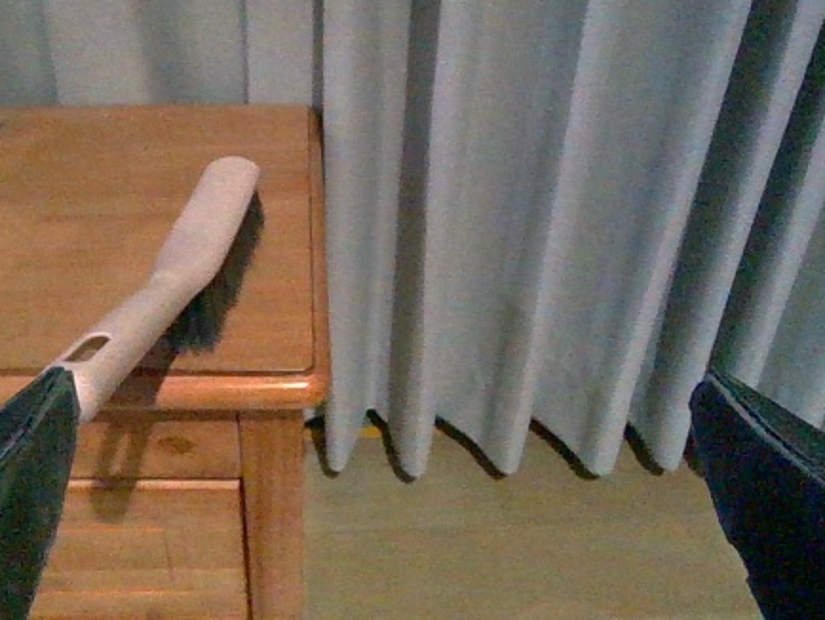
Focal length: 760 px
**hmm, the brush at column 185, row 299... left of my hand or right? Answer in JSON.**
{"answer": "left"}

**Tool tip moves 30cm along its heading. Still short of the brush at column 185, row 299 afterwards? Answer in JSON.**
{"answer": false}

